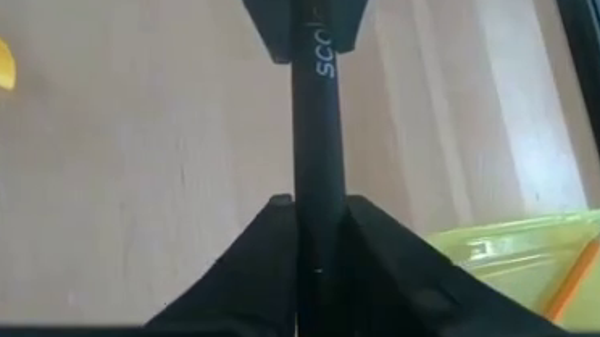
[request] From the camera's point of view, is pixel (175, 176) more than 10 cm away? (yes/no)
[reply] Yes
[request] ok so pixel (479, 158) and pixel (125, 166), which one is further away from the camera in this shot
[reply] pixel (479, 158)
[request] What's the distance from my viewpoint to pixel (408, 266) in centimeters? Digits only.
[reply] 7.4
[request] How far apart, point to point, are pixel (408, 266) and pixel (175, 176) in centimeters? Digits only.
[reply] 13.2
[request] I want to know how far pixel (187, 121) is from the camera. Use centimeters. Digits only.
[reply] 19.7
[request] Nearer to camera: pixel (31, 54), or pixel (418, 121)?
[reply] pixel (31, 54)
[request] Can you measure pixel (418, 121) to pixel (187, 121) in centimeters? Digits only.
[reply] 12.6
